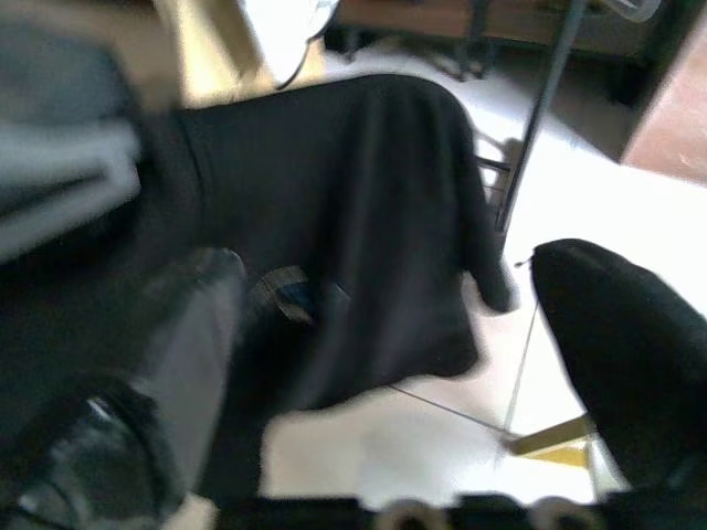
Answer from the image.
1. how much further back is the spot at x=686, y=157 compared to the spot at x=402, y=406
4.7 inches.
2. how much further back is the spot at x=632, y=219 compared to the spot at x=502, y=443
6.9 inches.
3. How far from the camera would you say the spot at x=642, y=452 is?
2.7 inches.
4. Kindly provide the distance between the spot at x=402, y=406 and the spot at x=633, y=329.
30.2 inches.
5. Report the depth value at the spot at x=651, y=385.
2.6 inches.
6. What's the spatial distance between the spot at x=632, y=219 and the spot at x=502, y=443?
21.3 inches.
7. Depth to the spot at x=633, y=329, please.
2.8 inches.
